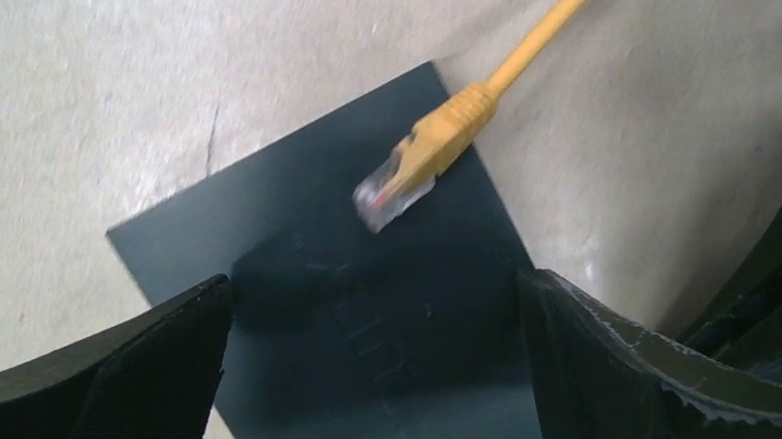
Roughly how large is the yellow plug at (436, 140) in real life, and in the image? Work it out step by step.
Physical size ≈ 4.8 cm
Opposite edges: (365, 219), (487, 86)
Size in the image = √((487 − 365)² + (219 − 86)²) = 180 px
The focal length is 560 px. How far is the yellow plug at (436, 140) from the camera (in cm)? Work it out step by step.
Depth = focal length × physical size ÷ size in the image = 560 × 4.8 ÷ 180 = 14.9 cm
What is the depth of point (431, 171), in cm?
14.1
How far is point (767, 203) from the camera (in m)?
0.172
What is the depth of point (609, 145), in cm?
16.9
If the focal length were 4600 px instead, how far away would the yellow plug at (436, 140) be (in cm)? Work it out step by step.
Depth = focal length × physical size ÷ size in the image = 4600 × 4.8 ÷ 180 = 122.7 cm
